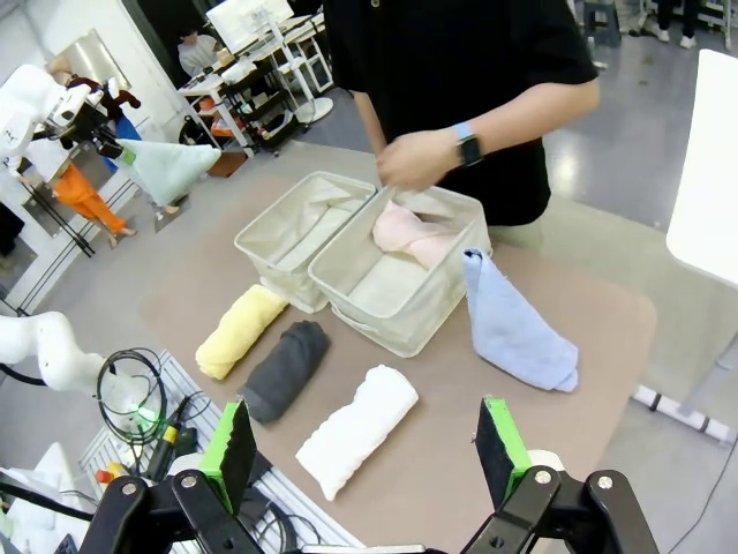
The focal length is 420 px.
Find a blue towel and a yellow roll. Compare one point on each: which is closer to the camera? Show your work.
Blue towel: at (511, 335), depth ≈ 59.6 cm
Yellow roll: at (255, 311), depth ≈ 84.4 cm
Depths: 59.6 < 84.4
Answer: blue towel
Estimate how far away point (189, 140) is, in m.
3.471
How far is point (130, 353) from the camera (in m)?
0.971
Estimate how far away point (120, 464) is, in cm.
91.9
